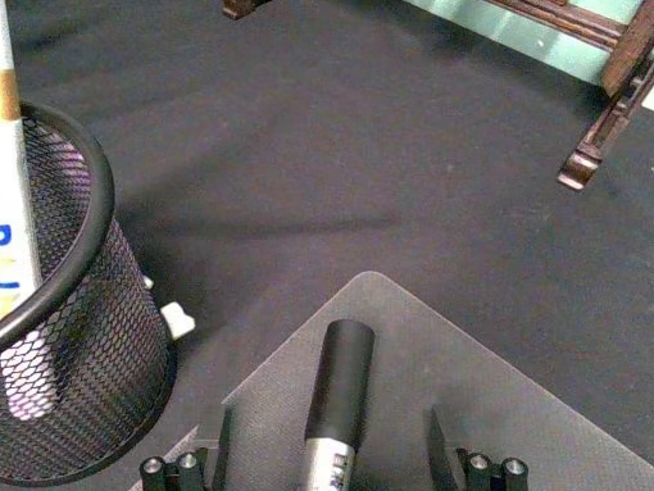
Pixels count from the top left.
Looking at the small white scrap located at (176, 322) and the pen holder located at (78, 376), the camera sits closer to the pen holder.
Of point (71, 358) and point (603, 404), nearest the camera position is point (71, 358).
Seen from the camera, point (558, 318) lies at a depth of 22.0 cm.
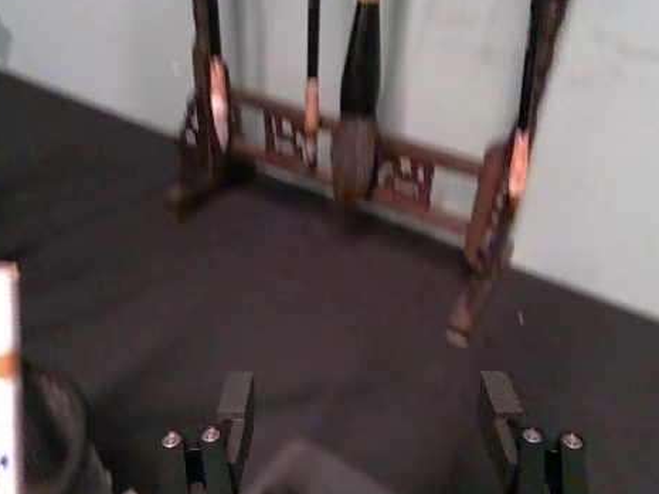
Looking at point (234, 445) and point (413, 78), the camera sits closer to point (234, 445).
Of point (323, 10) and point (489, 473), nearest the camera position is point (489, 473).
Seen from the camera, point (335, 180) lies at a depth of 38.2 cm.
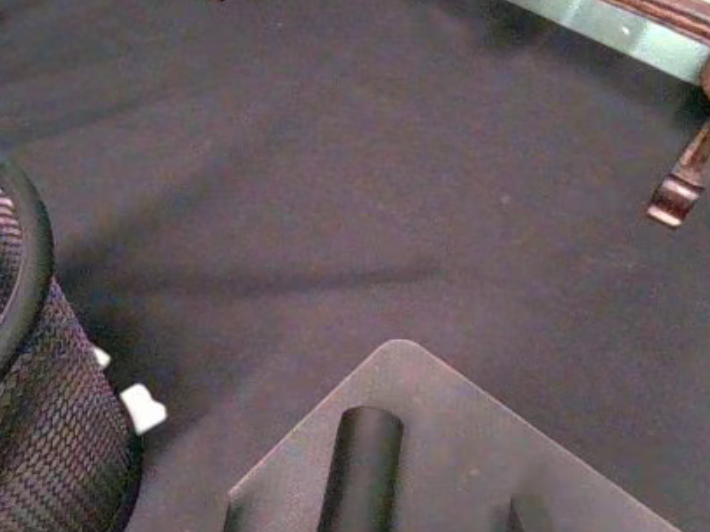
Looking at the black marker located at (359, 490) and point (139, 125), the camera sits closer to the black marker located at (359, 490).
Of point (628, 21) and point (446, 492), nearest the camera position is point (446, 492).
Seen from the camera, point (541, 219) lies at a depth of 27.6 cm.
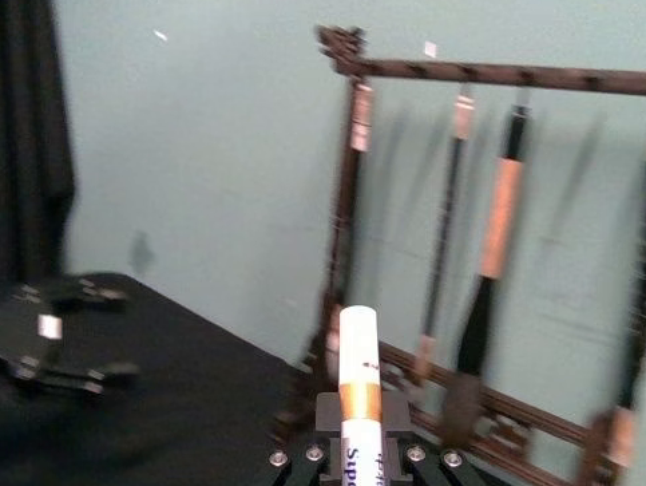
Looking at point (562, 261) and the marker located at (360, 417), the camera sits closer to the marker located at (360, 417).
Seen from the camera, point (86, 430) lies at a depth of 47.3 cm.
